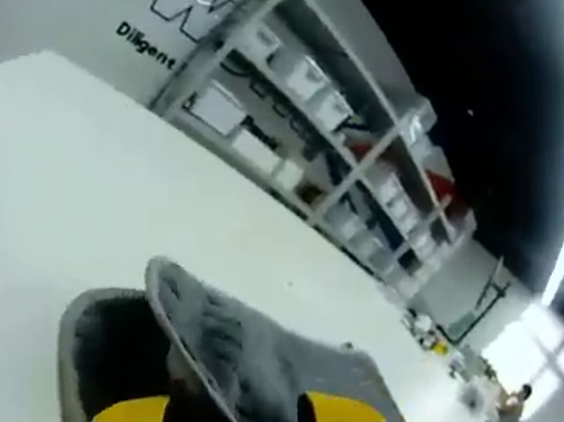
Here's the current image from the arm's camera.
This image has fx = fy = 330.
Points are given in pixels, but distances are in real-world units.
The direct distance between the spot at (315, 168) and the spot at (154, 211) works out to 304cm.
From the spot at (275, 144) to the spot at (13, 341) it is 294cm.
From where the picture was taken, the spot at (423, 196) is about 367cm away.
